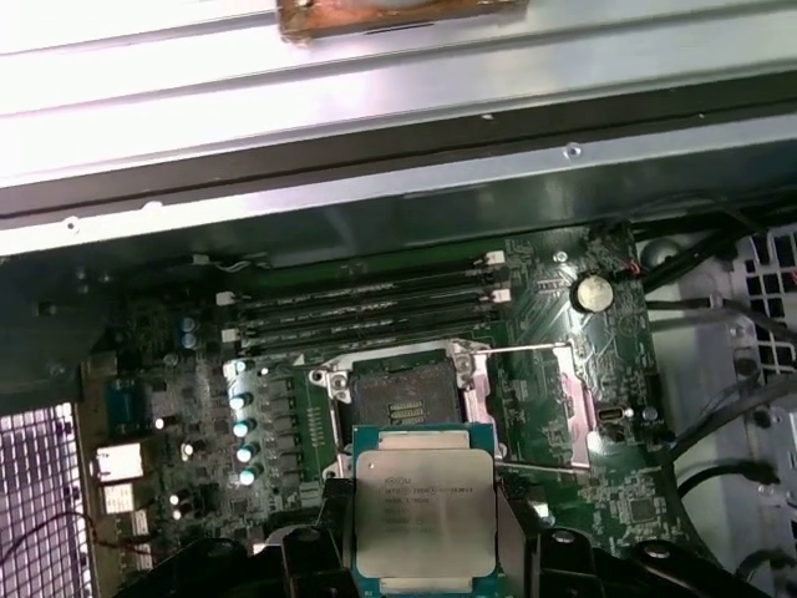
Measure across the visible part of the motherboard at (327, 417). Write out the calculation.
Physical size ≈ 30.0 cm
Endpoints: (109, 439), (657, 384)
Size in the image = √((657 − 109)² + (439 − 384)²) = 551 px
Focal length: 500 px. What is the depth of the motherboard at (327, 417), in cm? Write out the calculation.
Distance from the camera = focal length × physical size / size in the image = 500 × 30.0 / 551 = 27.2 cm
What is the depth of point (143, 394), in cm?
28.0
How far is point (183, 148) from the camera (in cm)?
30.7
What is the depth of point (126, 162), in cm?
30.7
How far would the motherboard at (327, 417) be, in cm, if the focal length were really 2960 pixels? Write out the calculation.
Distance from the camera = focal length × physical size / size in the image = 2960 × 30.0 / 551 = 161.2 cm
